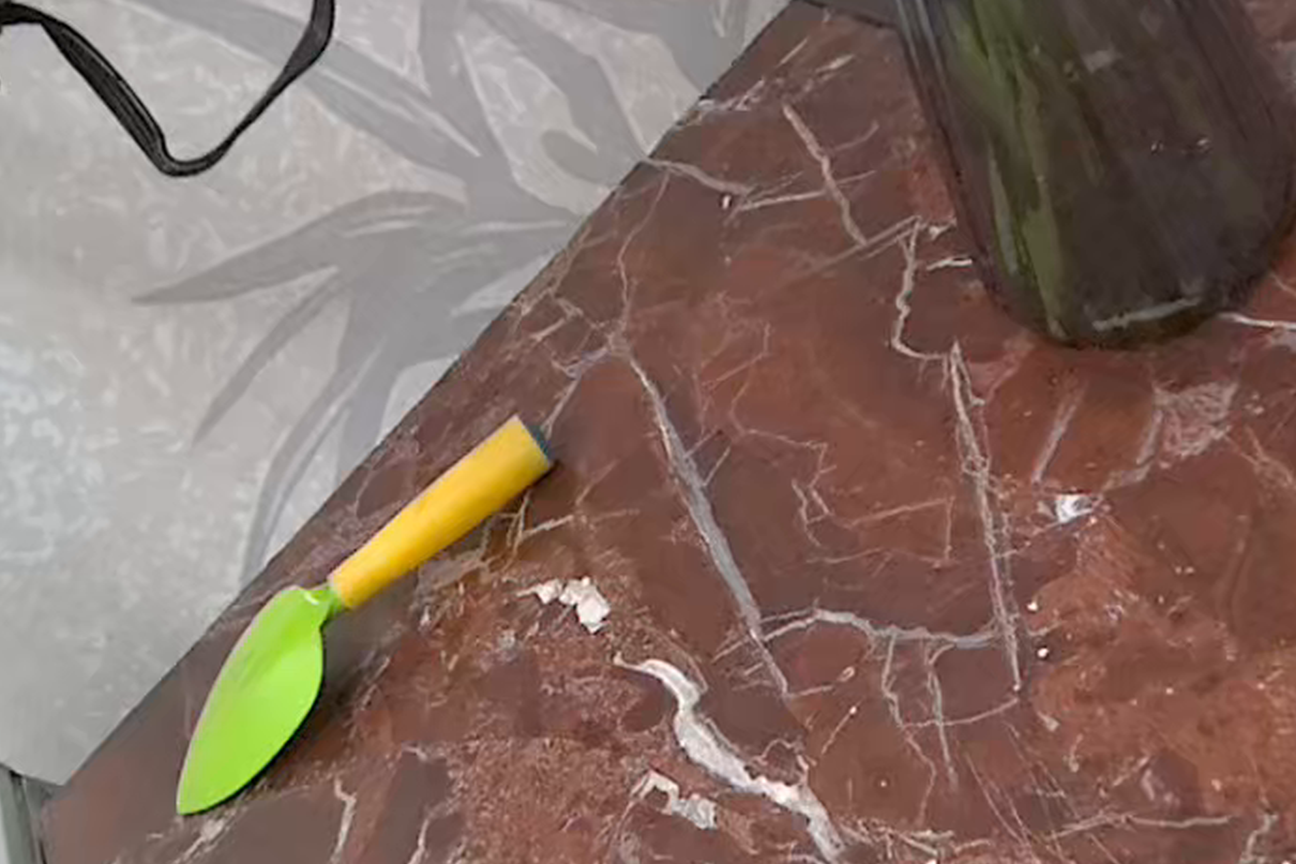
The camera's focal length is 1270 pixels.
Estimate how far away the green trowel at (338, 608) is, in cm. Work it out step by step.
True size ~ 20.0 cm
Opposite edges: (180, 776), (516, 421)
Size in the image = sqrt((516 - 180)**2 + (776 - 421)**2) = 489 px
Depth = focal length * true size / size in the image = 1270 * 20.0 / 489 = 51.9 cm
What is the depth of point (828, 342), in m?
0.481
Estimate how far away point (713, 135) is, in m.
0.643
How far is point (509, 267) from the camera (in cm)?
72.1
